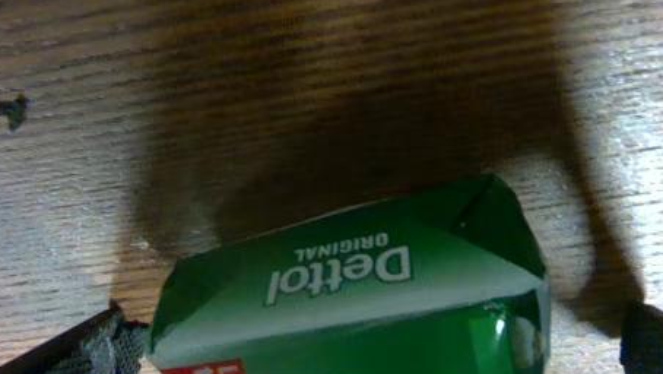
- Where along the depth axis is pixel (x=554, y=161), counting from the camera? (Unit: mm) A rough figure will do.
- Around 75 mm
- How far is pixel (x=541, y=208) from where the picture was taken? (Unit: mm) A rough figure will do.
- Around 81 mm
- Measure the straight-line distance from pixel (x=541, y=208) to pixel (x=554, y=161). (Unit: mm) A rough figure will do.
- Around 10 mm
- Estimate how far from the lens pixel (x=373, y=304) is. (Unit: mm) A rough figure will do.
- Around 61 mm
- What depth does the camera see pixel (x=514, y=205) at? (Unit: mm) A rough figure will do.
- Around 69 mm
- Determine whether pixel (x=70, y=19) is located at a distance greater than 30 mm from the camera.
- Yes
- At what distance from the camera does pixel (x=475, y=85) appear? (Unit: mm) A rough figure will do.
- Around 68 mm
